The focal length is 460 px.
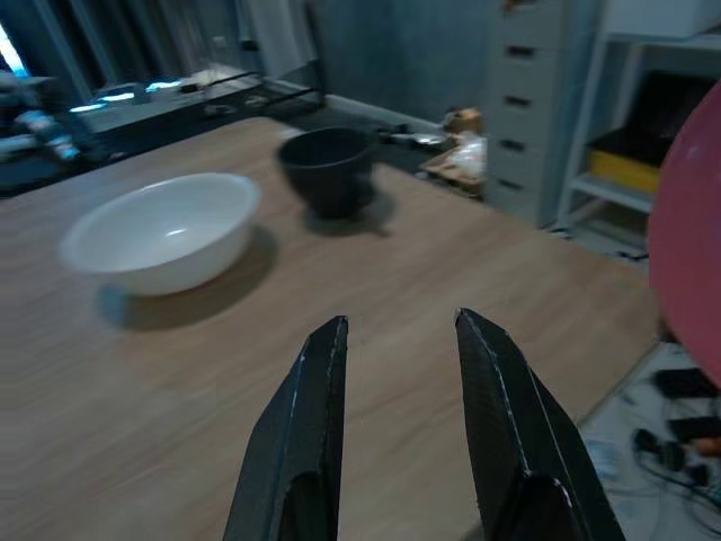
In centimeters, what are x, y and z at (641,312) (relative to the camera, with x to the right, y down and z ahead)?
(16.4, 2.5, 27.3)

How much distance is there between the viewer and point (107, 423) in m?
0.270

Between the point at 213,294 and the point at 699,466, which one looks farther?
the point at 699,466

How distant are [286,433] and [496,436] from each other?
0.111ft

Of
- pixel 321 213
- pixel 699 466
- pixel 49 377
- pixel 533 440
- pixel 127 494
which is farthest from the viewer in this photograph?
pixel 699 466

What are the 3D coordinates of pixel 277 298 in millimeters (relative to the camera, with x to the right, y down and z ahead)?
(-66, 21, 341)

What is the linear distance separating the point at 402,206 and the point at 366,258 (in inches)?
3.18

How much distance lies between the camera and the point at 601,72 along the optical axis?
1263 mm

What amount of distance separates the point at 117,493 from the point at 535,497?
0.240 m

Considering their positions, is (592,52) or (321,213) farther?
(592,52)

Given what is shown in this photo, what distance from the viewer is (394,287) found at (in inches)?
13.16

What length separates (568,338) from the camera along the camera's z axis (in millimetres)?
271

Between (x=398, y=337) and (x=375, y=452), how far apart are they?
3.21 inches

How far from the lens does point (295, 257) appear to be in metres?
0.380

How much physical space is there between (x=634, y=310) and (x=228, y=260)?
0.288 m

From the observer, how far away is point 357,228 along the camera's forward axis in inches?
15.90

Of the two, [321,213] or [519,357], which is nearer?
[519,357]

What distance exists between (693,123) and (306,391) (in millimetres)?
288

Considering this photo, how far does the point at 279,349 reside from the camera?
300 mm

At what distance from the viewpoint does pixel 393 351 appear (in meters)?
0.284

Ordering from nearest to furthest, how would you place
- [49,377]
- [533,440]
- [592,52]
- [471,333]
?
1. [533,440]
2. [471,333]
3. [49,377]
4. [592,52]

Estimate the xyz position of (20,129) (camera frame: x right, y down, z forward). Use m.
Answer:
(-1.145, -0.468, 1.507)

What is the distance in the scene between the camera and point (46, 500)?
9.26 inches
